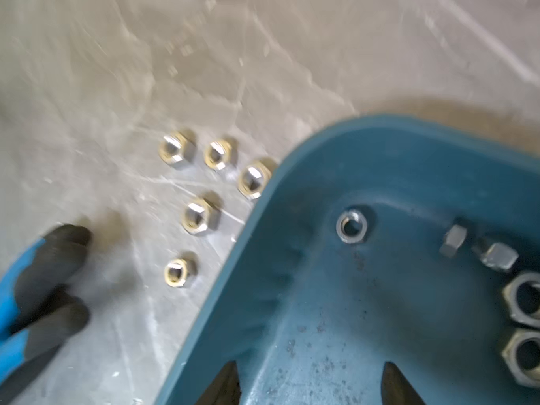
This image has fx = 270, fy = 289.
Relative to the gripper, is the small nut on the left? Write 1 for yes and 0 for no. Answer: 0
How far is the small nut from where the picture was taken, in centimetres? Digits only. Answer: 16.6
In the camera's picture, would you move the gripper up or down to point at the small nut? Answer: up
